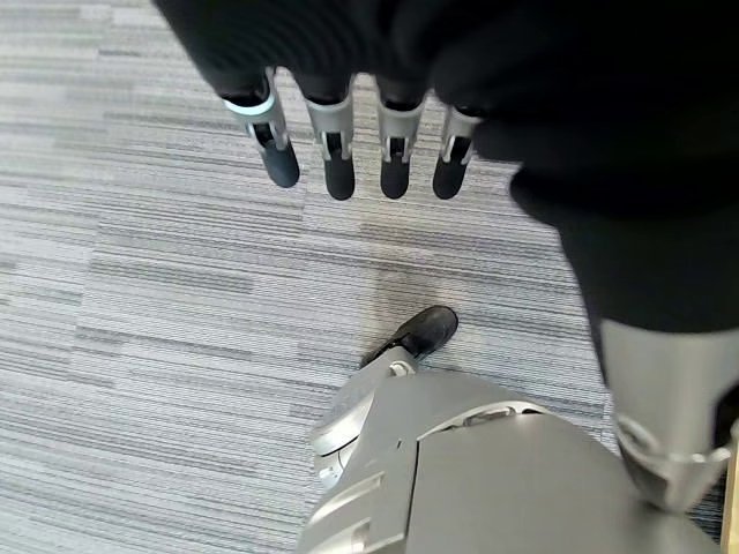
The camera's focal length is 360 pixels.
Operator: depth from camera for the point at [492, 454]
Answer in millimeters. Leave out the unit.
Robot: 137
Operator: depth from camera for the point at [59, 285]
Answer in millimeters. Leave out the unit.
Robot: 689
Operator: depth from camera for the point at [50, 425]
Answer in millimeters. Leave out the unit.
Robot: 683
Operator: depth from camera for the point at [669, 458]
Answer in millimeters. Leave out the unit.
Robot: 80
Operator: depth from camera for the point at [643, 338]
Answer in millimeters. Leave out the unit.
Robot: 62
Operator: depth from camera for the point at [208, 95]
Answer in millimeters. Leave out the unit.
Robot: 663
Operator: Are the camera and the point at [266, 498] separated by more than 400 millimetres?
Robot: Yes
